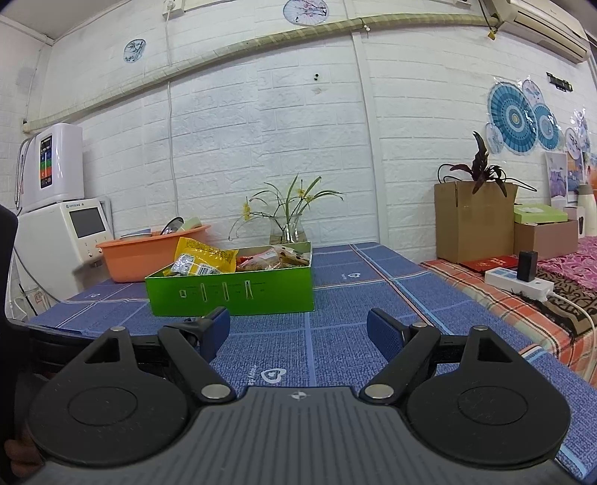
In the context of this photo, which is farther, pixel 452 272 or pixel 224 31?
pixel 224 31

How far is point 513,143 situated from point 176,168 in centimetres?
129.3

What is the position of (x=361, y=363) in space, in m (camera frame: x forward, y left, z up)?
(0.256, -0.062, -0.122)

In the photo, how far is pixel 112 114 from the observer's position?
2.647ft

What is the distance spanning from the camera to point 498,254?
742mm

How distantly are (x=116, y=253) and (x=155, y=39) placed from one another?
0.838 meters

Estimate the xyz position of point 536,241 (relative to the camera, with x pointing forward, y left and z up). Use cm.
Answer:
(63.7, -74.0, 0.4)

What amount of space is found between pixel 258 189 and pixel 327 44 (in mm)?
569

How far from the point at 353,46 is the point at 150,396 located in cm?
105.0

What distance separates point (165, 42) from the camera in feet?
2.502

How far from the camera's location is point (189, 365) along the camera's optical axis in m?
0.065

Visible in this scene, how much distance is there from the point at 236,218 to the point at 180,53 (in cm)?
66.7

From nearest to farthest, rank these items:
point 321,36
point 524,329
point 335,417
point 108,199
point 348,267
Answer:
1. point 335,417
2. point 524,329
3. point 348,267
4. point 321,36
5. point 108,199

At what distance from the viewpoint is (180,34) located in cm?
76.0

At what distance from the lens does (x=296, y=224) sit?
782mm

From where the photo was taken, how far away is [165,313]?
0.416 m

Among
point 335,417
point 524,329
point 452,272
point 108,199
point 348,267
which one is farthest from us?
point 108,199

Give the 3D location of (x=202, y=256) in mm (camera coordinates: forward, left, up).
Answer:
(425, 155, -22)

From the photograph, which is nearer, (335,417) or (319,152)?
(335,417)

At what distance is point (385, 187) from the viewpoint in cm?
86.5

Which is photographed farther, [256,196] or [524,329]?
[256,196]

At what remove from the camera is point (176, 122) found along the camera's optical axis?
2.705ft

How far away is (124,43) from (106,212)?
2.365 feet
